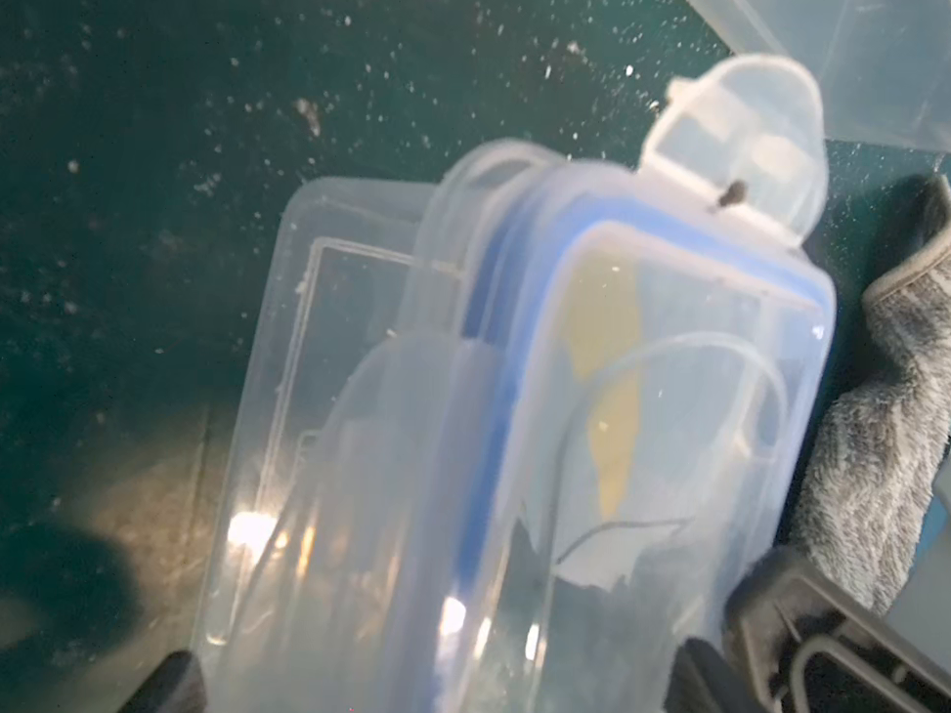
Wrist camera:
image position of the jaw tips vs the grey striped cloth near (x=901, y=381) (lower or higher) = lower
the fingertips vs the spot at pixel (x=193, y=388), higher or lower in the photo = lower
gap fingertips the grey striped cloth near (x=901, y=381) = 0.26 m
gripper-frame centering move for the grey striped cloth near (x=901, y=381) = right: 0.19 m and down: 0.07 m
